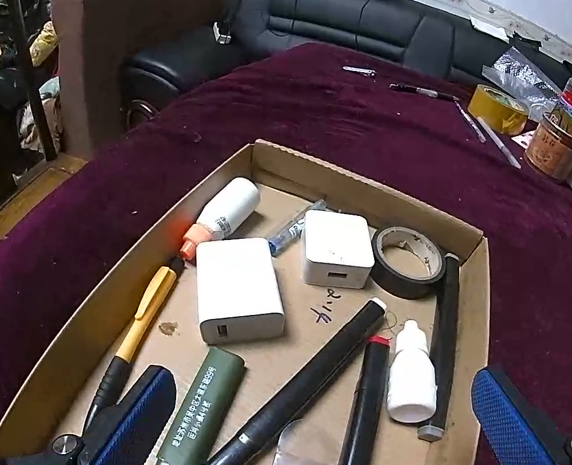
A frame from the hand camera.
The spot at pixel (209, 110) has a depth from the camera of thirty-eight centimetres.
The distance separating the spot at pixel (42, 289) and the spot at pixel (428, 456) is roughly twenty-six centimetres.
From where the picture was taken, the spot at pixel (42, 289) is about twenty centimetres away.
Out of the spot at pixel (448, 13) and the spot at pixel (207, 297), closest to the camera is the spot at pixel (207, 297).
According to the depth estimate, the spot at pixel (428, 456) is fifteen centimetres from the camera.
